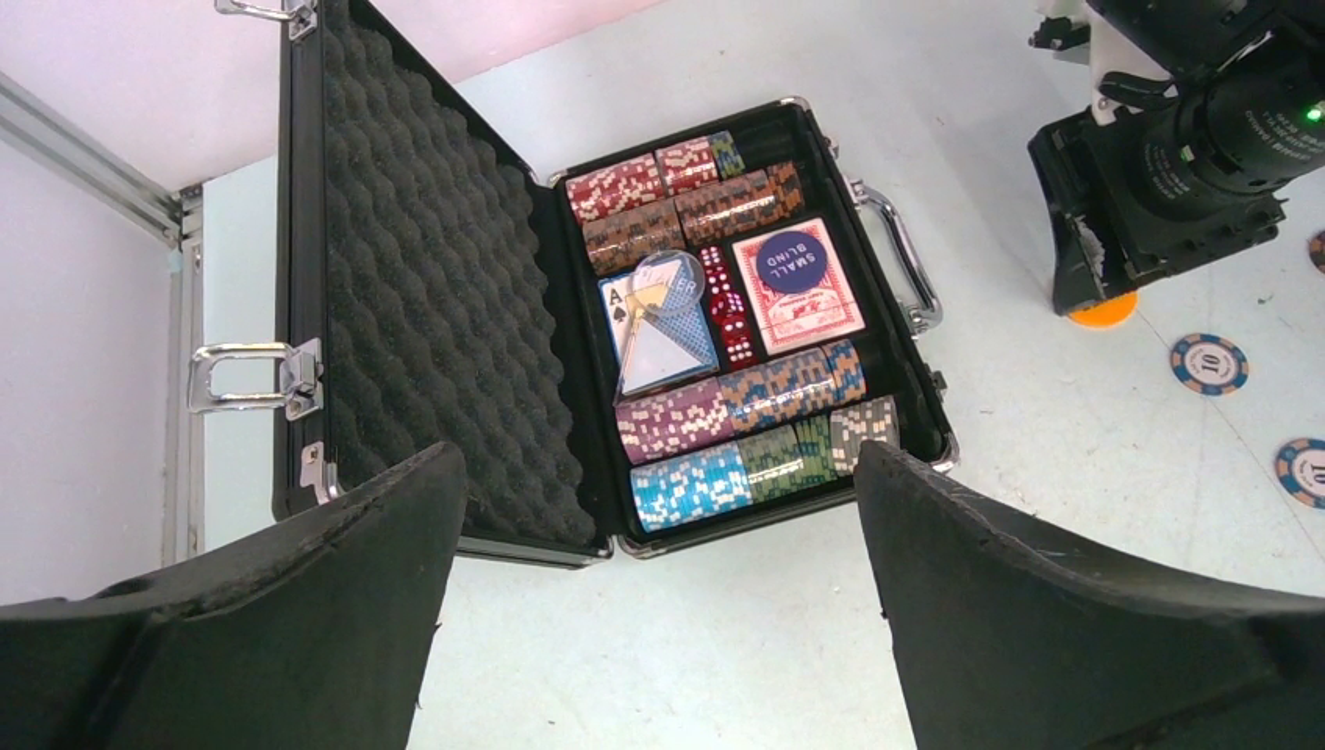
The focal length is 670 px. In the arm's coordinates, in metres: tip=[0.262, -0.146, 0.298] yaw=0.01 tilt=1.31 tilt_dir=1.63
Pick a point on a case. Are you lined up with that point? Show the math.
Case: at (444, 335)
Going straight down, the gripper lands at: (747, 596)
Error right in the image ≈ -0.134 m
Error up in the image ≈ 0.110 m
Image right, in the arm's axes = (cos(yaw), sin(yaw)) = (cos(0.01), sin(0.01)) = (1.000, 0.010)
Image up, in the arm's axes = (-sin(yaw), cos(yaw)) = (-0.010, 1.000)
Move = error right × image right + error up × image up = -0.134 × (1.000, 0.010) + 0.110 × (-0.010, 1.000) = (-0.135, 0.109) m
Target = tip + move = (0.262, -0.146) + (-0.135, 0.109) = (0.127, -0.037) m
Distance to move = √((-0.135)² + 0.109²) = 0.174 m
Lined up (within 0.02 m)? 0.174 ≥ 0.02, so no
